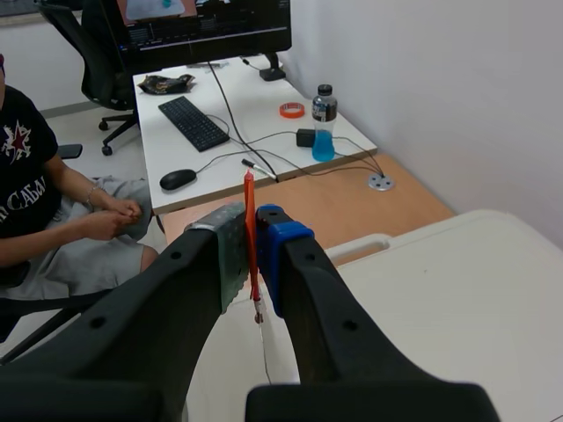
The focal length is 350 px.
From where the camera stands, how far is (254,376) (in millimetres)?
387

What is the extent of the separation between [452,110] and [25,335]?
1752 mm

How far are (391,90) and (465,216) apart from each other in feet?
1.713

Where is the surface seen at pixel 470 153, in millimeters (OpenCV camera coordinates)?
(406, -123, 756)

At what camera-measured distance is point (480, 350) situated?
0.398 metres

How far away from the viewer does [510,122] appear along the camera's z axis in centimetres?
64.0

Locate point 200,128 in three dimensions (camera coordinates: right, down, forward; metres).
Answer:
(-0.298, -0.277, 1.183)

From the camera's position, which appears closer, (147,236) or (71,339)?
(71,339)

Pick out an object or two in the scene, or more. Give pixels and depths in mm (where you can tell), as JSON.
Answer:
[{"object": "bottle", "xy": [325, 123], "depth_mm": 964}, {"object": "thin orange handle", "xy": [248, 188]}, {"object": "keyboard", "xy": [195, 121], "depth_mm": 1221}, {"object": "person", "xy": [53, 202], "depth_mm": 1080}]

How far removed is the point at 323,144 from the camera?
102.5cm

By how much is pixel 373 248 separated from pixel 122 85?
7.606ft

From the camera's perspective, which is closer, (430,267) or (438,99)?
(430,267)

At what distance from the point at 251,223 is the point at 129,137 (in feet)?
9.000

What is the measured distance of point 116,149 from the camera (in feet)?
8.019

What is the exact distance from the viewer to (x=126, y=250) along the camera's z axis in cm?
104.0

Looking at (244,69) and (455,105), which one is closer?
(455,105)

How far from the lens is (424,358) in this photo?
395 millimetres

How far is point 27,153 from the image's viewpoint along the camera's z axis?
97.1cm
